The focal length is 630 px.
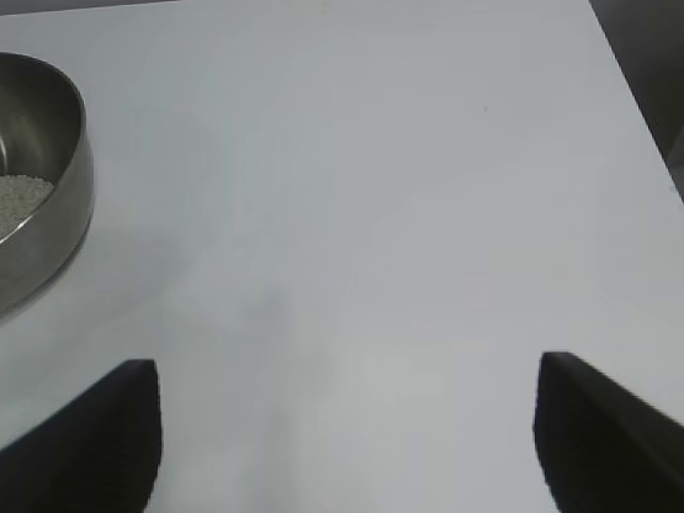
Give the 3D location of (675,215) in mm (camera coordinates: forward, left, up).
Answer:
(440, -229, 29)

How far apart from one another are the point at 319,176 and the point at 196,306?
0.460 ft

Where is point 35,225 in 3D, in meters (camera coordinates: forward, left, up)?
(0.359, 0.174, 0.018)

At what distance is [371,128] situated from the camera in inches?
20.09

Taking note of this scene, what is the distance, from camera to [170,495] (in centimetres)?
32.9

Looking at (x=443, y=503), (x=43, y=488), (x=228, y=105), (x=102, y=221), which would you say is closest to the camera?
(x=43, y=488)

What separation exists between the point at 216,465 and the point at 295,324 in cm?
9.5

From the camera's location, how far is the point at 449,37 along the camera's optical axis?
0.586 meters

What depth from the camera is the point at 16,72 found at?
462 millimetres

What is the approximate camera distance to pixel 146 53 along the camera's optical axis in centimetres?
58.7

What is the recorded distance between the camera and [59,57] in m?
0.584

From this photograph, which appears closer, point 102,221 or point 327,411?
point 327,411

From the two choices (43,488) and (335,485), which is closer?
(43,488)

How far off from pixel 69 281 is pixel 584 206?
1.165ft

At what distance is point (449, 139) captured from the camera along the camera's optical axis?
0.498m

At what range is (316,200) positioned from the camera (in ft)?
1.514

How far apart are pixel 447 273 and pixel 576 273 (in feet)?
0.268

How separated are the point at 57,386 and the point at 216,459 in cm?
10.7

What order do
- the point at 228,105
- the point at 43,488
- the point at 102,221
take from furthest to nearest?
1. the point at 228,105
2. the point at 102,221
3. the point at 43,488

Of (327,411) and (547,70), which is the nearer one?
(327,411)

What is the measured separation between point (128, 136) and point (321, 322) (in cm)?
24.1

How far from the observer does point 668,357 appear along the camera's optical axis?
0.373 m

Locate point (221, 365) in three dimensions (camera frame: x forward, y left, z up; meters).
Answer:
(0.376, 0.072, -0.065)
